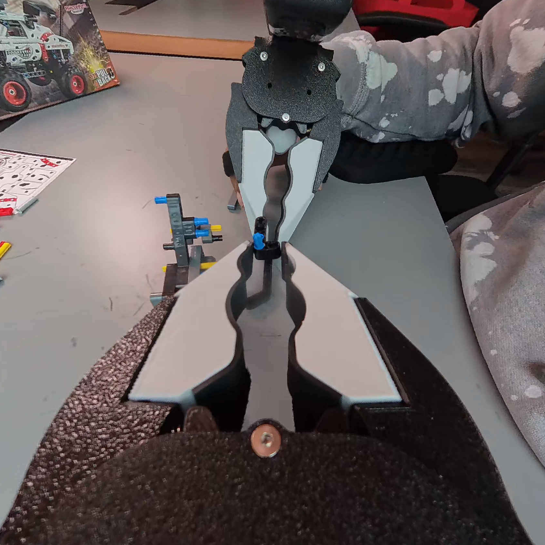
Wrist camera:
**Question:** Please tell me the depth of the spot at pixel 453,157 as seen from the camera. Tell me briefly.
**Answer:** It's 33.2 cm away.

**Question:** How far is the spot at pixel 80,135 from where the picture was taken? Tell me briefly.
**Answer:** Looks like 36.7 cm.

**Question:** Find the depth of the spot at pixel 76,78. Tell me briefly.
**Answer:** That's 41.9 cm.

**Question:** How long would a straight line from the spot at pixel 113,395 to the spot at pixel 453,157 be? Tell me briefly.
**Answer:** Estimated: 41.7 cm.

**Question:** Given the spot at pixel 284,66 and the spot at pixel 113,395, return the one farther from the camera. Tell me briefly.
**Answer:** the spot at pixel 284,66

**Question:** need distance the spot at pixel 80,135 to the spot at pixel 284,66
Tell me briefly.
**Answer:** About 33.1 cm, straight-line.

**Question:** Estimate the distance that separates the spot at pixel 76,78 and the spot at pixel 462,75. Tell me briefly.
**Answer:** Around 54.8 cm.

